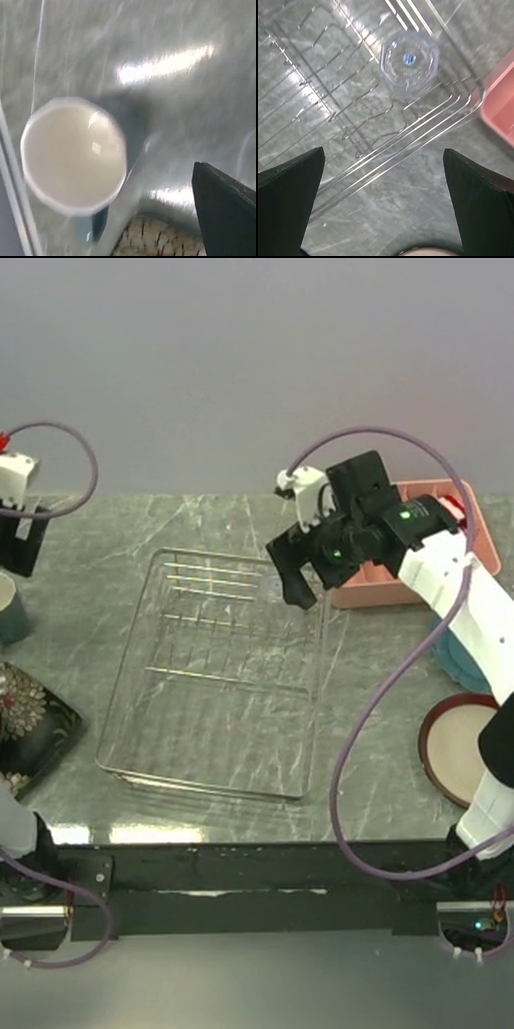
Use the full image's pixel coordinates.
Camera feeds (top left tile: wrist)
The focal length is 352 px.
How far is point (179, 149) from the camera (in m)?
0.344
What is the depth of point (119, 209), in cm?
37.1
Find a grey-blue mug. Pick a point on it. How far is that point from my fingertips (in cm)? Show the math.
Where the fingertips would meet: pixel (93, 168), depth ≈ 14.9 cm
Grey-blue mug: pixel (74, 156), depth ≈ 29.3 cm
Ahead = object depth - fingertip depth = 29.3 - 14.9 = 14.4 cm
Right of the fingertips ≈ -2.1 cm
Down from the fingertips ≈ 0.7 cm
Straight-line distance = √(ahead² + right² + down²) = √(14.4² + (-2.1)² + 0.7²) = 14.6 cm
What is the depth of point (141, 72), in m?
0.342
